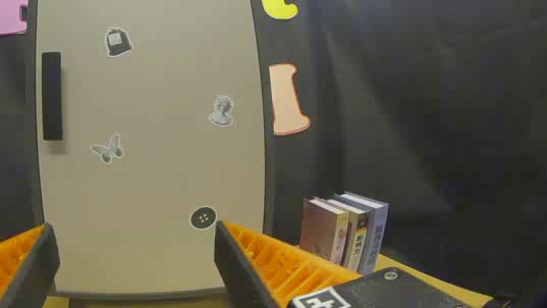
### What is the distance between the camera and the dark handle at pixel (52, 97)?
~0.378 m

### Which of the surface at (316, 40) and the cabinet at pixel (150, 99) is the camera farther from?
the surface at (316, 40)

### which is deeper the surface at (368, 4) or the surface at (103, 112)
the surface at (368, 4)

